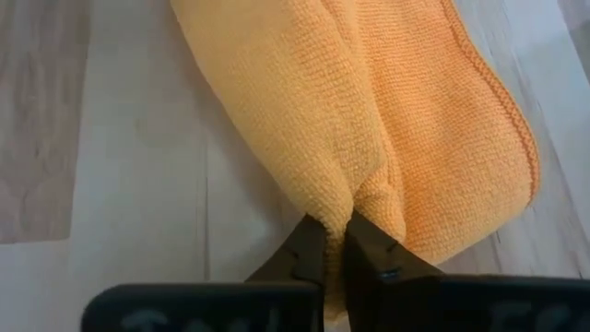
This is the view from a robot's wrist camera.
point-to-point distance the spot at column 443, row 121–the orange towel @ column 355, row 188	5.1 cm.
measured depth of the spot at column 411, row 271	6.1 cm.
distance from camera to the spot at column 351, row 277	7.5 cm.
farther of the orange towel @ column 355, row 188 and the spot at column 576, row 66	The spot at column 576, row 66.
3D distance between the spot at column 145, row 218 and the spot at column 158, row 166	1.6 cm.
point-to-point distance the spot at column 351, row 277–the spot at column 411, row 271	1.9 cm.
the spot at column 158, row 166 distance from lens	9.5 cm.
